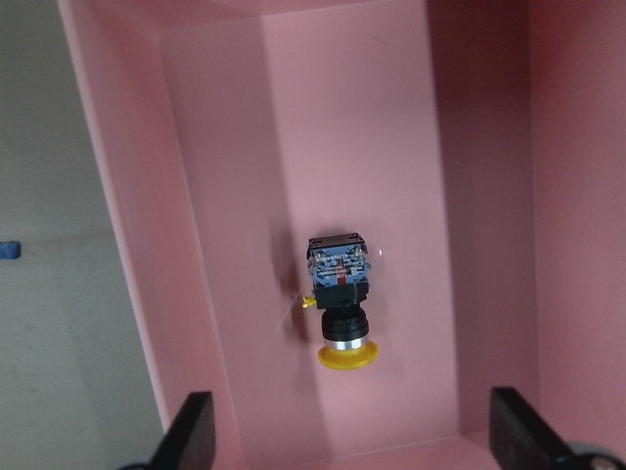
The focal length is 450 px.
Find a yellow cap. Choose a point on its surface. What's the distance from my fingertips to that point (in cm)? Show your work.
Where the fingertips would meet: at (348, 400), depth ≈ 16.0 cm
Yellow cap: at (346, 359), depth ≈ 27.1 cm
Forward = object depth - fingertip depth = 27.1 - 16.0 = 11.1 cm
Right of the fingertips ≈ 0.7 cm
Down from the fingertips ≈ 1.5 cm
Straight-line distance = sqrt(forward^2 + right^2 + down^2) = sqrt(11.1^2 + 0.7^2 + 1.5^2) = 11.2 cm
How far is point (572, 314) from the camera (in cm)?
27.2
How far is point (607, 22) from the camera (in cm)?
21.2
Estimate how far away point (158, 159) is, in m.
0.23
